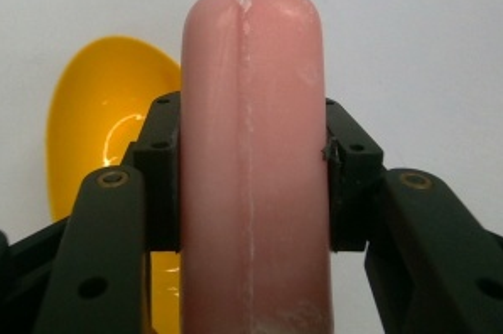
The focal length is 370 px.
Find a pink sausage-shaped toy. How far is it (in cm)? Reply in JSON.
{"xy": [252, 123], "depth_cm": 7.8}
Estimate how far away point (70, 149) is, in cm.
16.1
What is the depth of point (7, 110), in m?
0.196
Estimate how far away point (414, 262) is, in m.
0.060
